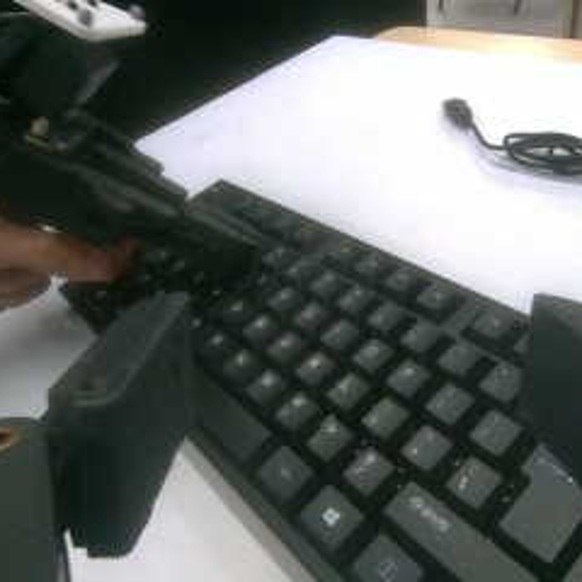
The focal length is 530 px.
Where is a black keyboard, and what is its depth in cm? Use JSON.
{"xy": [362, 435], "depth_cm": 19.2}
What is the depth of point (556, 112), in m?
0.368
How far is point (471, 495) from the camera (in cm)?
16.3
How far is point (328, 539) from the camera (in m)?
0.165
